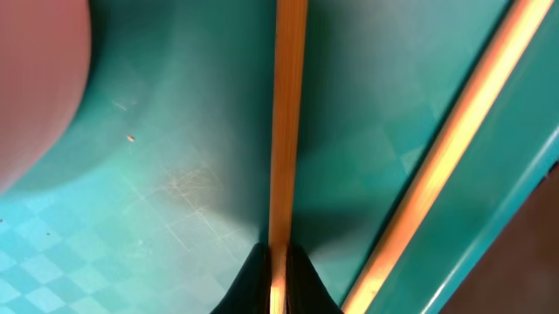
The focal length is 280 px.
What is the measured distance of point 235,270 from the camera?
0.102 metres

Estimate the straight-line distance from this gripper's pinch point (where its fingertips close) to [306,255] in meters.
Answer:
0.015

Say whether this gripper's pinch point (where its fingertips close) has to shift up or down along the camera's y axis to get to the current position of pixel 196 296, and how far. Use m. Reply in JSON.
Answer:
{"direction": "down", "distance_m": 0.020}

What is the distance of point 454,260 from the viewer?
3.69 inches

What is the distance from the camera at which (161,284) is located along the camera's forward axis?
107 millimetres

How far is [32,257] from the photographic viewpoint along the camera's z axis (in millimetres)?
105

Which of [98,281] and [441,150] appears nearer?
[441,150]

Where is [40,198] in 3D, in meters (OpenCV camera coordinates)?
(-0.078, 0.014, 0.093)

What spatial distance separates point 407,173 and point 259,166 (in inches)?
1.70

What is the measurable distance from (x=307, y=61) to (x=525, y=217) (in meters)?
0.081

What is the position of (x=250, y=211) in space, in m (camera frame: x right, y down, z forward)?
(-0.009, 0.018, 0.091)

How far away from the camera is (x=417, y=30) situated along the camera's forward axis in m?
0.067

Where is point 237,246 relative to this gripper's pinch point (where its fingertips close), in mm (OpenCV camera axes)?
(-13, -4, 2)

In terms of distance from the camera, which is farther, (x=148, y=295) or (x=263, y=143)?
(x=148, y=295)

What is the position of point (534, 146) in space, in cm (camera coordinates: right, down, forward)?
(7.0, -0.3, 7.6)

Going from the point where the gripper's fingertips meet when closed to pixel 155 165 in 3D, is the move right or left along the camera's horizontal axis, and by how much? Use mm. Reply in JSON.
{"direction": "left", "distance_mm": 37}

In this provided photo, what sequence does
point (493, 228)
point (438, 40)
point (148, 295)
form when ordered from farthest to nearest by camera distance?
point (148, 295), point (493, 228), point (438, 40)

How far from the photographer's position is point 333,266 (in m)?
0.098

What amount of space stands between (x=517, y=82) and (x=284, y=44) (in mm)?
59

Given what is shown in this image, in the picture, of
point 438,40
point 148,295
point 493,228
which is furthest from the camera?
point 148,295

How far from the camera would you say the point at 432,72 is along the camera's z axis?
7.1 centimetres

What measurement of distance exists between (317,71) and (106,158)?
0.067 m

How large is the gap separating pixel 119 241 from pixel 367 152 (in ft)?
0.292

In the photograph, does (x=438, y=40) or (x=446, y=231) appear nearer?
(x=438, y=40)

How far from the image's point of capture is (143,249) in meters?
0.100

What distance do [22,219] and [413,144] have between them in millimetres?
130

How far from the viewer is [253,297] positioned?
61 millimetres
